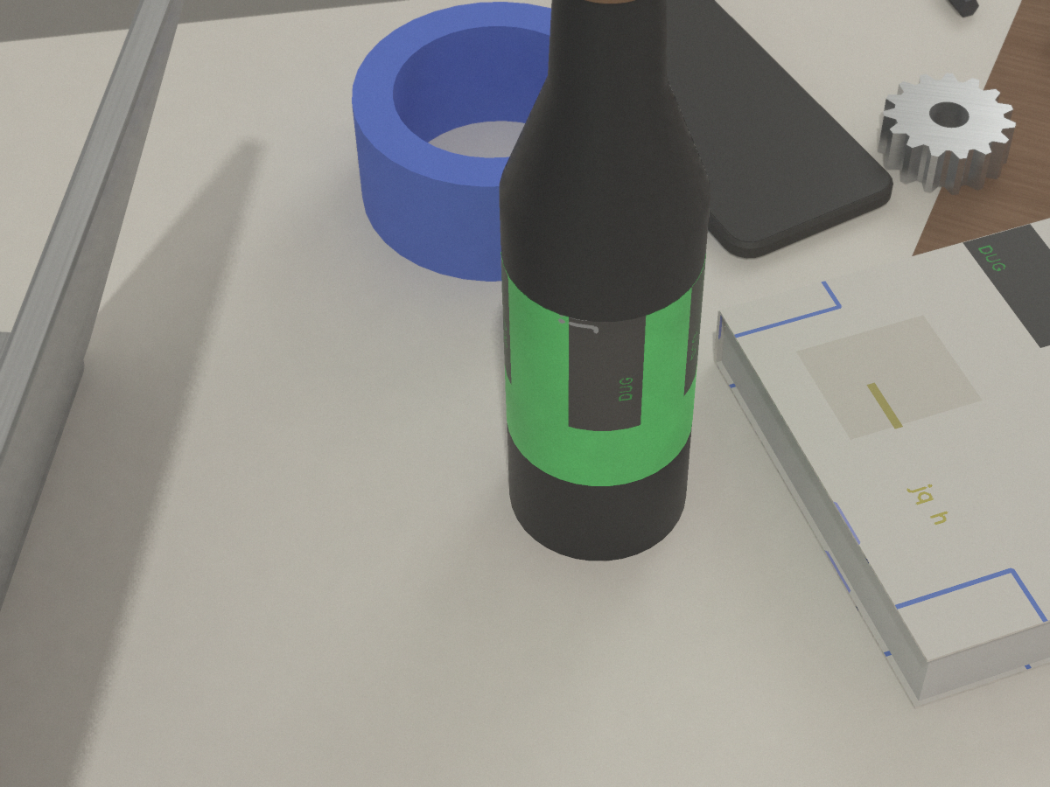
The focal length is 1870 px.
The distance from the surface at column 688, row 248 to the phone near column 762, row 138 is 23 cm.
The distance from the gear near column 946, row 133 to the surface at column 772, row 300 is 12 cm.
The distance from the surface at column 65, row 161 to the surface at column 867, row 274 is 32 cm.
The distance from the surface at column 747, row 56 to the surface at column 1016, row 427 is 23 cm.
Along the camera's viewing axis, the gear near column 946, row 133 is 72 cm out.
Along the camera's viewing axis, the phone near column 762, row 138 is 74 cm out.
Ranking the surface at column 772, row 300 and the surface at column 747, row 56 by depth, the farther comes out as the surface at column 747, row 56.
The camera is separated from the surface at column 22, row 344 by 40 cm.
